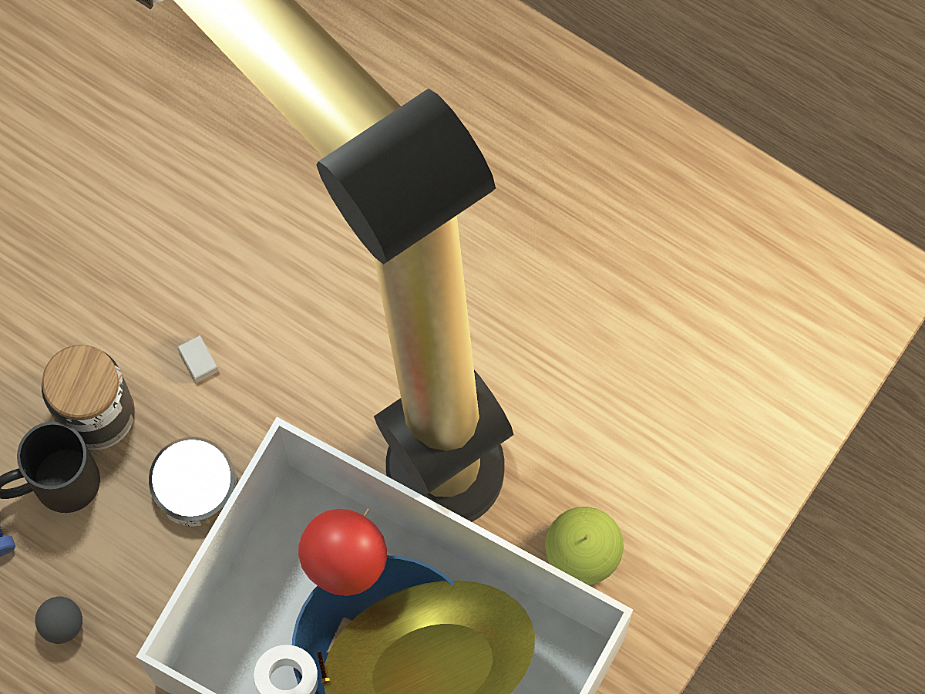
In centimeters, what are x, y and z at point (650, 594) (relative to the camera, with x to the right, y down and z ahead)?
(18.5, 24.3, 288.0)

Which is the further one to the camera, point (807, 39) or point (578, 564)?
point (807, 39)

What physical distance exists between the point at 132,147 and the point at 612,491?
0.607 meters

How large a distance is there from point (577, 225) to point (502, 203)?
0.080 m

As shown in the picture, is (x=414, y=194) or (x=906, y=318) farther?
(x=906, y=318)

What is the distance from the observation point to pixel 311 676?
275.8 centimetres

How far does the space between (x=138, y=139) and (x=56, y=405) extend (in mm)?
345

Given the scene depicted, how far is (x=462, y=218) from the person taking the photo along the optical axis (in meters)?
2.983

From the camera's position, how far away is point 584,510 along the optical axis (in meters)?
2.842

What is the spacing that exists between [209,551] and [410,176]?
75.1 centimetres

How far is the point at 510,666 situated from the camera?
2708 millimetres

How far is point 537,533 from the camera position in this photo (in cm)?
289.6

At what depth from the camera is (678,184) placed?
2.992 metres

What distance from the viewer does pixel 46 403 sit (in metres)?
2.818

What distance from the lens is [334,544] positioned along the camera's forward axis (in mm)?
2732

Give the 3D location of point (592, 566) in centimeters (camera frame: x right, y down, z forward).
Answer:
(12.5, 21.2, 282.4)

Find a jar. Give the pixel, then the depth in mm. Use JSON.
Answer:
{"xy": [89, 395], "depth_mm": 2801}

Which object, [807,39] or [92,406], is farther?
[807,39]
